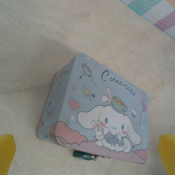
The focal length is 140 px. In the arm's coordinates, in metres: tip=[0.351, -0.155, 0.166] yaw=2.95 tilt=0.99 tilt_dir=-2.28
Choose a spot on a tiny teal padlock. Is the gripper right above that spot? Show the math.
Tiny teal padlock: pixel (82, 155)
Spot straight below the gripper: (24, 142)
Gap right in the picture ≈ 0.081 m
Gap up in the picture ≈ -0.020 m
Picture right, in the arm's axes = (cos(yaw), sin(yaw)) = (cos(2.95), sin(2.95)) = (-0.982, 0.190)
Picture up, in the arm's axes = (-sin(yaw), cos(yaw)) = (-0.190, -0.982)
Move = gap right × picture right + gap up × picture up = 0.081 × (-0.982, 0.190) + (-0.020) × (-0.190, -0.982) = (-0.076, 0.035) m
Goal = tip + move = (0.351, -0.155) + (-0.076, 0.035) = (0.275, -0.120) m
Distance to move = √((-0.076)² + 0.035²) = 0.084 m
Lined up (within 0.02 m)? 0.084 ≥ 0.02, so no
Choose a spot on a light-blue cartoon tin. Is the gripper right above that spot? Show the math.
Light-blue cartoon tin: pixel (98, 109)
Spot straight below the gripper: (24, 142)
Gap right in the picture ≈ 0.073 m
Gap up in the picture ≈ 0.043 m
Picture right, in the arm's axes = (cos(yaw), sin(yaw)) = (cos(2.95), sin(2.95)) = (-0.982, 0.190)
Picture up, in the arm's axes = (-sin(yaw), cos(yaw)) = (-0.190, -0.982)
Move = gap right × picture right + gap up × picture up = 0.073 × (-0.982, 0.190) + 0.043 × (-0.190, -0.982) = (-0.080, -0.028) m
Goal = tip + move = (0.351, -0.155) + (-0.080, -0.028) = (0.271, -0.183) m
Distance to move = √((-0.080)² + (-0.028)²) = 0.085 m
Lined up (within 0.02 m)? 0.085 ≥ 0.02, so no
